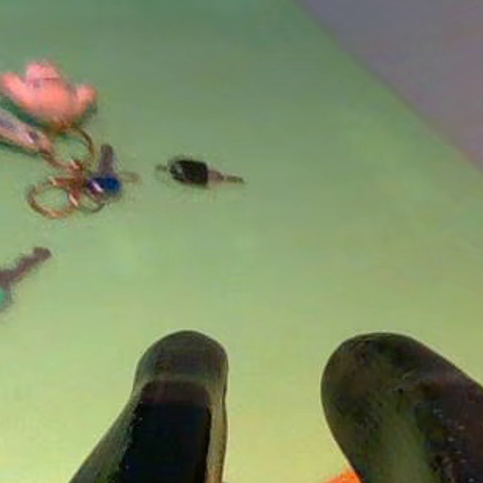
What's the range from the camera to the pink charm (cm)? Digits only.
32

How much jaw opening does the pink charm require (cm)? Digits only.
4

